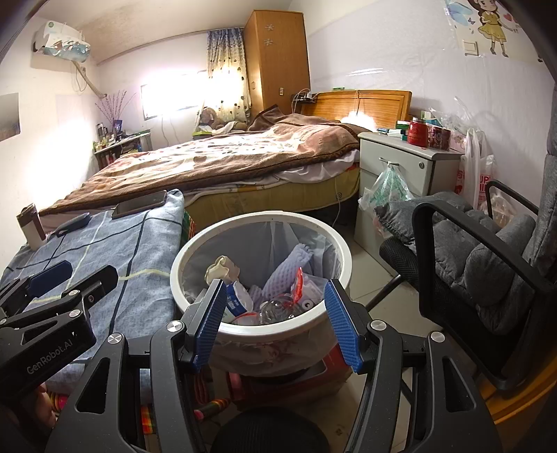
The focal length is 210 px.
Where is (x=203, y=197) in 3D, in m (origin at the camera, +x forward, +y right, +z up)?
(0.824, -0.280, 0.138)

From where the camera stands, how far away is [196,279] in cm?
30.0

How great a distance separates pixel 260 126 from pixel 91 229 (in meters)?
1.959

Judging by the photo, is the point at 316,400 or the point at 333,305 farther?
the point at 316,400

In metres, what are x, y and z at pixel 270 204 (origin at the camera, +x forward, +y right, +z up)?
(0.903, -0.010, 0.115)

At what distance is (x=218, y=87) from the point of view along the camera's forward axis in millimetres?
2305

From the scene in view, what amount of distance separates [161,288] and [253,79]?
2584 mm

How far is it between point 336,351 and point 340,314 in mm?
394

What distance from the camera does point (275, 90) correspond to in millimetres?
1913

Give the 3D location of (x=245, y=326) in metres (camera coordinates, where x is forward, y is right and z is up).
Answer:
(0.188, -0.026, -0.090)

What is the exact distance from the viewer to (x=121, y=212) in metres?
0.449

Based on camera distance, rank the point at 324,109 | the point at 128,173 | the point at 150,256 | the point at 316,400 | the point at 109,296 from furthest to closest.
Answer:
the point at 324,109 > the point at 128,173 > the point at 316,400 > the point at 150,256 > the point at 109,296

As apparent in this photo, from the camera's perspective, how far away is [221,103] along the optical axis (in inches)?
96.54

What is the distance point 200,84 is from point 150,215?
2.753 m

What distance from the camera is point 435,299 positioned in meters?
0.302

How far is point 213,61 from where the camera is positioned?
2065mm

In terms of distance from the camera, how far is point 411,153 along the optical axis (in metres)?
0.593

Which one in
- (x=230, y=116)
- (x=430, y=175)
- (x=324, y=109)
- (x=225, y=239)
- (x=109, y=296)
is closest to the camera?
(x=109, y=296)

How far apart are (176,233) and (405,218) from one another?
0.493m

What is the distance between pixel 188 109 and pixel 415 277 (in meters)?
3.014

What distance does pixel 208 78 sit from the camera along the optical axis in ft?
7.134

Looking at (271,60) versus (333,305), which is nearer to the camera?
(333,305)

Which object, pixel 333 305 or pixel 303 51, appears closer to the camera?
pixel 333 305
